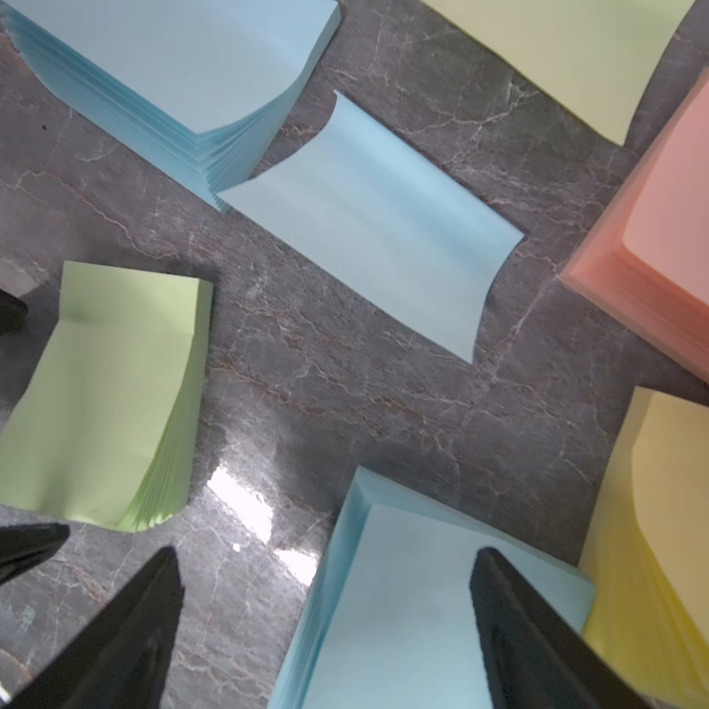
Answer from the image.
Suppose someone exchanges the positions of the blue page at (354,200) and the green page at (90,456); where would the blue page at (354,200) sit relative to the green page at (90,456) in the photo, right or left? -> left
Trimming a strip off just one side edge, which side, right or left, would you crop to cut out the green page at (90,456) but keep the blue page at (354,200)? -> left
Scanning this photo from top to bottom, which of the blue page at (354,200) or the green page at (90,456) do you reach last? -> the green page
